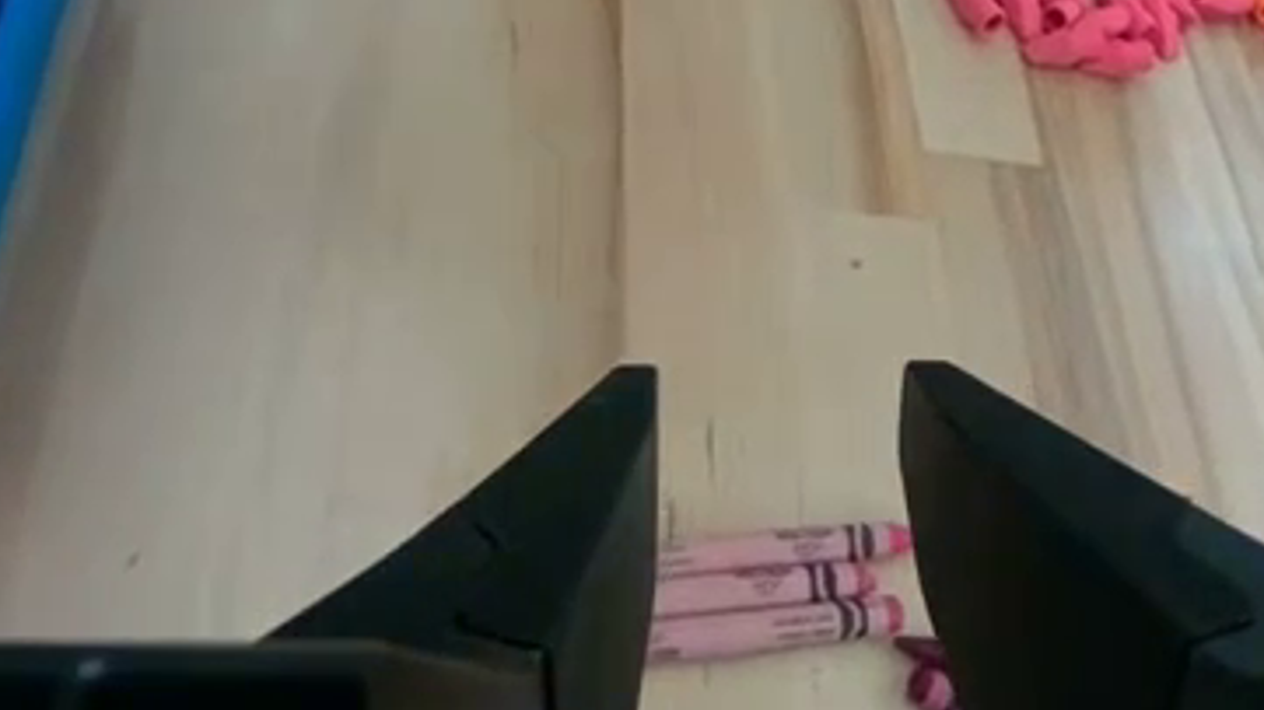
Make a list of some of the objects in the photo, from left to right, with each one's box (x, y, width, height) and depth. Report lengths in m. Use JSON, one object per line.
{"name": "pink crayon", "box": [648, 595, 255, 70], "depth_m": 0.244}
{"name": "pink crayon", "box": [655, 563, 224, 56], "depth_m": 0.254}
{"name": "pink crayon", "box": [658, 521, 252, 56], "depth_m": 0.264}

